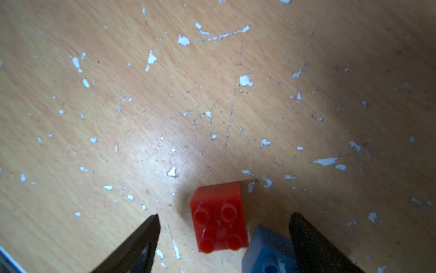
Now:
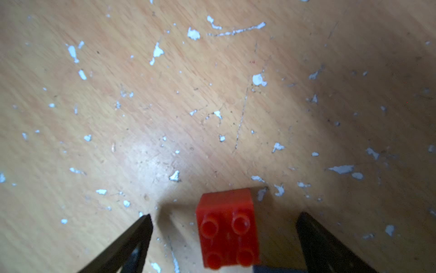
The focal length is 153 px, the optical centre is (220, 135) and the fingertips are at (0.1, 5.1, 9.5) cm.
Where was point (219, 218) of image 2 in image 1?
[210, 208]
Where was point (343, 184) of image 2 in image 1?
[327, 175]
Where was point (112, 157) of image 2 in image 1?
[116, 157]
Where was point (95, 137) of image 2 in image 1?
[100, 139]
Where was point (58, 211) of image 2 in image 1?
[72, 206]
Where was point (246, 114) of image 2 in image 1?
[235, 113]
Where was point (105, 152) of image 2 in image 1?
[109, 152]
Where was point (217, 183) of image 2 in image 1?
[210, 178]
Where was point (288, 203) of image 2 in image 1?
[275, 194]
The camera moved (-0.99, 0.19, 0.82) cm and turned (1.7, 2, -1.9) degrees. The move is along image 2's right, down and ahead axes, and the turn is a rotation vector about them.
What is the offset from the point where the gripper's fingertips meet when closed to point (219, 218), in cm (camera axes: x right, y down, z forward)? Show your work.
In image 1: (210, 208)
Lens distortion: small
Corrected for the turn = (210, 208) rotated by (-1.7, -2, 1.9) degrees = (202, 213)
Disparity in x = 202 − 219 = -17 px
Pixels from centre = 202 − 220 = -18 px
Depth = (focal length × move right − pixels from centre × move ahead) / disparity = (153 × (-0.99) − (-18) × 0.82) / (-17) = (-151.47 − (-14.76)) / (-17) = -136.71 / (-17) = 8.0 cm
Right of the camera ≈ 0.0 cm
Down from the camera ≈ 4.1 cm
Offset = (right, down, depth) − fingertips = (0.0, 4.1, 8.0) − (0.1, 5.1, 9.5) = (-0.1, -1.0, -1.5) cm
Would closing now pinch that exact spot? maybe
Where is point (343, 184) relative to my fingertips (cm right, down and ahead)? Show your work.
In image 1: (327, 175)
Lens distortion: small
Corrected for the turn = (327, 175) rotated by (-1.7, -2, 1.9) degrees = (319, 182)
Disparity in x = 319 − 343 = -24 px
Pixels from centre = 319 − 220 = 99 px
Depth = (focal length × move right − pixels from centre × move ahead) / disparity = (153 × (-0.99) − 99 × 0.82) / (-24) = (-151.47 − 81.18) / (-24) = -232.65 / (-24) = 9.7 cm
Right of the camera ≈ 7.8 cm
Down from the camera ≈ 2.9 cm
Offset = (right, down, depth) − fingertips = (7.8, 2.9, 9.7) − (0.1, 5.1, 9.5) = (7.7, -2.2, 0.2) cm
Would closing now pinch that exact spot? no
